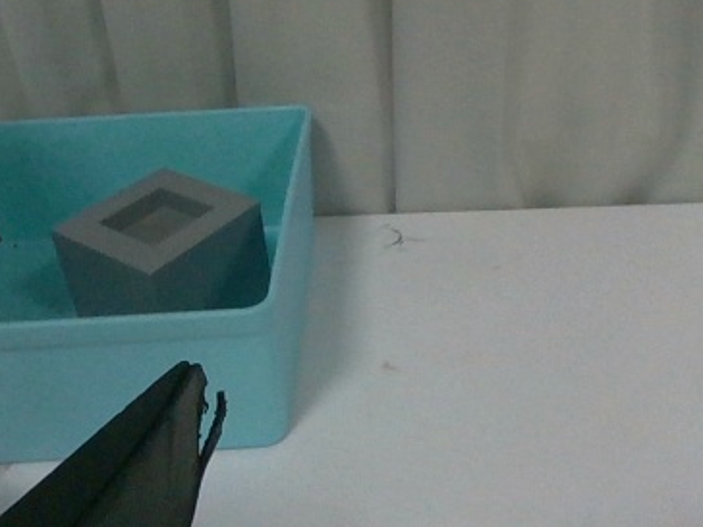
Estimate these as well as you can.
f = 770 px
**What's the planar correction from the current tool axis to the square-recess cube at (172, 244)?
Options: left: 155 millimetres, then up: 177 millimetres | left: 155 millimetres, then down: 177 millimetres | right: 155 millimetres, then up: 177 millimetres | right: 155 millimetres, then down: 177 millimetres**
left: 155 millimetres, then down: 177 millimetres

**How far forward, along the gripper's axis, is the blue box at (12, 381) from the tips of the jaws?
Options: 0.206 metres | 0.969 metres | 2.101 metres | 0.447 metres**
0.206 metres

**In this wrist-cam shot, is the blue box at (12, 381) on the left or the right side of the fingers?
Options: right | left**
left

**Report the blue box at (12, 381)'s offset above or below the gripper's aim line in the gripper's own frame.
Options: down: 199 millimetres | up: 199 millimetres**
down: 199 millimetres

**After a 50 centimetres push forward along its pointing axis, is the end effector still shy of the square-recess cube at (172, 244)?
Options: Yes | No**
No

